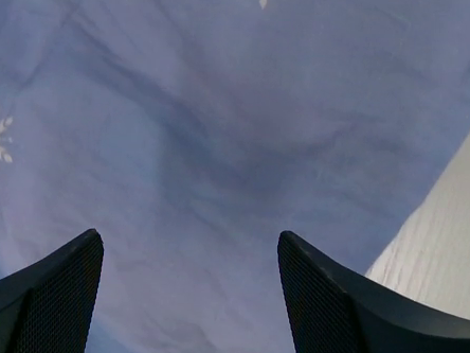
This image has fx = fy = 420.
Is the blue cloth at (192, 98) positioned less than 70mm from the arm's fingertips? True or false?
False
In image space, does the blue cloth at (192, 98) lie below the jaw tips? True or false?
False
